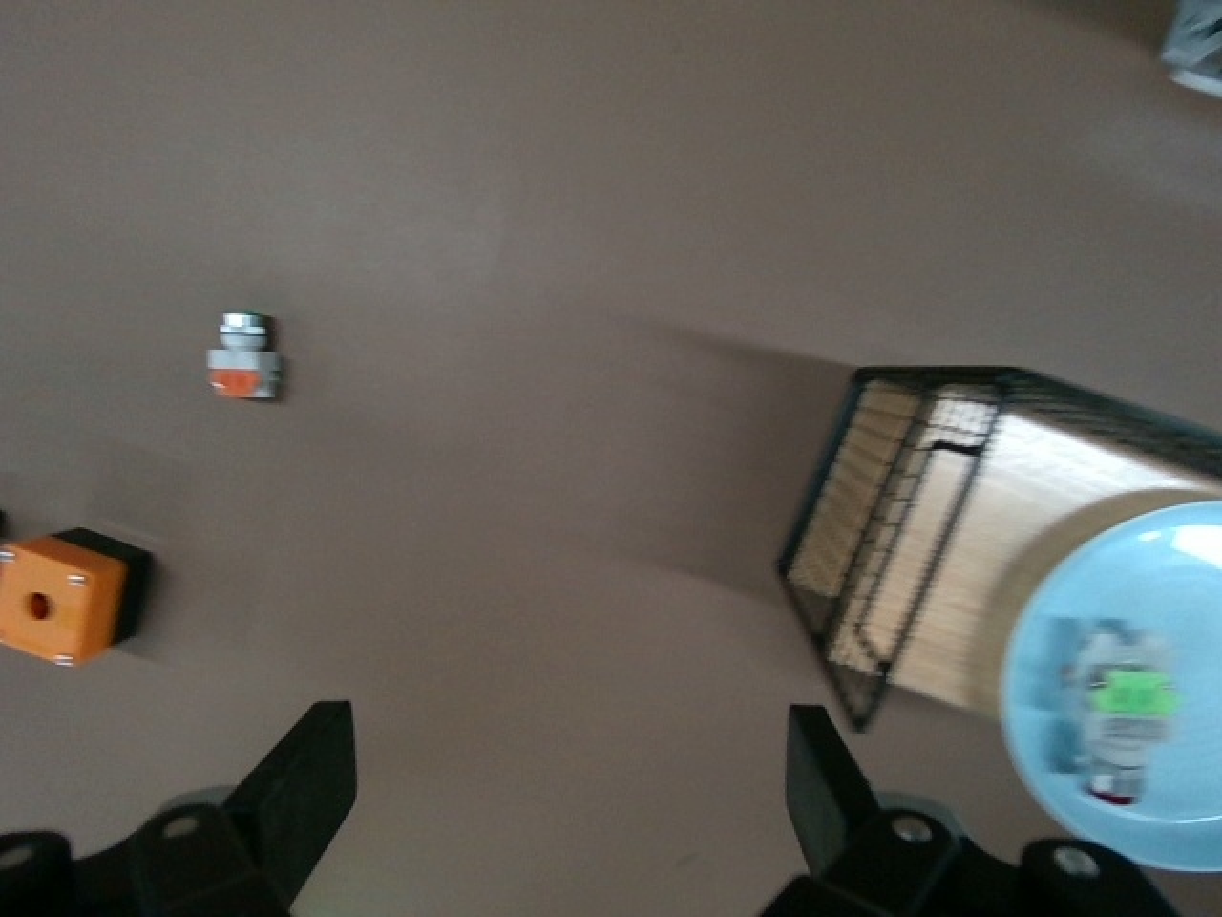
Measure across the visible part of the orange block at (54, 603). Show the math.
Physical span ≈ 8.5 cm
Edges: (44, 657), (67, 542)
Span in the image = √((67 - 44)² + (657 - 542)²) = 117 px
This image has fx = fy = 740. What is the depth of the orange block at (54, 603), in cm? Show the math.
Depth = focal length · physical span / span in the image = 740 · 8.5 / 117 = 53.8 cm
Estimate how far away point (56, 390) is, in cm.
58.4
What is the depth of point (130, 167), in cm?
55.3
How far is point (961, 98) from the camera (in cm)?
48.5
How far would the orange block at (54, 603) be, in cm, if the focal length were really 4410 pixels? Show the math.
Depth = focal length · physical span / span in the image = 4410 · 8.5 / 117 = 320.4 cm
